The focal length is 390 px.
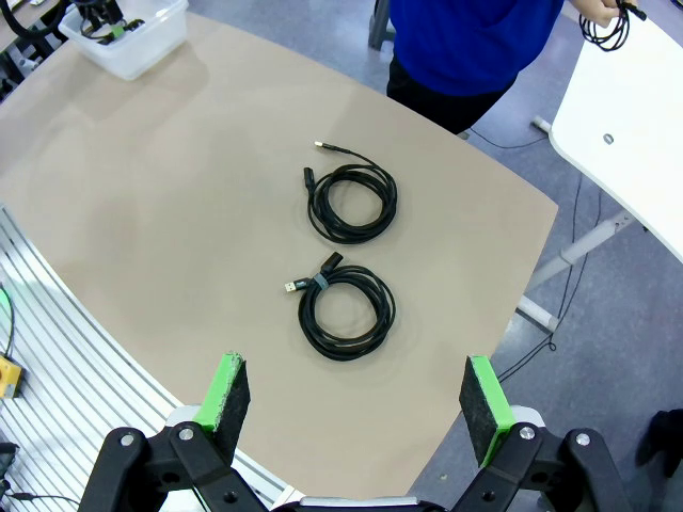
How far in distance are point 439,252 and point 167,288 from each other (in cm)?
40.2

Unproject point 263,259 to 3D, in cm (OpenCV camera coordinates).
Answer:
(-11.2, -0.8, 53.9)

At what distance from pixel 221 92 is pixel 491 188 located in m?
0.511

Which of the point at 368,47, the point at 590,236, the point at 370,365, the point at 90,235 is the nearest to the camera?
the point at 370,365

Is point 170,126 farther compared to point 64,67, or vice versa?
point 64,67

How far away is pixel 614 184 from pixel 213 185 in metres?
0.774

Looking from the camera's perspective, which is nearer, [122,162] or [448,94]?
[122,162]

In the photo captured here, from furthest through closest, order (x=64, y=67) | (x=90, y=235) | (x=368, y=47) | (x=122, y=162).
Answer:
(x=368, y=47), (x=64, y=67), (x=122, y=162), (x=90, y=235)

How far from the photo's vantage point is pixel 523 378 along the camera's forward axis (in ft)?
4.553

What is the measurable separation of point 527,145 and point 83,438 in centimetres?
211.3

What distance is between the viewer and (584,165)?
0.660m

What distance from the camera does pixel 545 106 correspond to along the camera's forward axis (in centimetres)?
188.0

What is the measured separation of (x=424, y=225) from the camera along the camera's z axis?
57.1 cm

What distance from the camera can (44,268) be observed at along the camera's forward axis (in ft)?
2.138

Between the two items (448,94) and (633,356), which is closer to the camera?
(448,94)

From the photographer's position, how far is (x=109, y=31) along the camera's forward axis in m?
0.692

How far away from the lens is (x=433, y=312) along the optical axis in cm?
52.9

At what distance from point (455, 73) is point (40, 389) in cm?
104.6

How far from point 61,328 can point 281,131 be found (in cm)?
57.8

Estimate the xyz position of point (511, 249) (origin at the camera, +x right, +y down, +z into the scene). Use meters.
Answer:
(0.267, -0.026, 0.568)

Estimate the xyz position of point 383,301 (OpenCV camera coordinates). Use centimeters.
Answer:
(5.5, 4.7, 51.0)

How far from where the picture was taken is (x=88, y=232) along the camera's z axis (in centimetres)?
53.7

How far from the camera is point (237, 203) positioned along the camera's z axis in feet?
1.858
